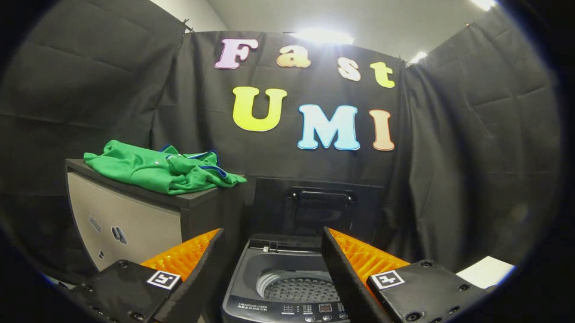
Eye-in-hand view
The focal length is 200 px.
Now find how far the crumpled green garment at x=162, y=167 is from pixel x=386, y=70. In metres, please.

approx 1.604 metres

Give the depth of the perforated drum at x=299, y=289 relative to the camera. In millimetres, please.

Roughly 417 millimetres from the viewpoint.

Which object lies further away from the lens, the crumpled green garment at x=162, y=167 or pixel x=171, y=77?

Pixel x=171, y=77, it's more distant.

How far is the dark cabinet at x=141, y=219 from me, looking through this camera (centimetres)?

It's 22.7 centimetres away.

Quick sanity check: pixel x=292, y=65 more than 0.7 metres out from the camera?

yes

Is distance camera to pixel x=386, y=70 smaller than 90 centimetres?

no

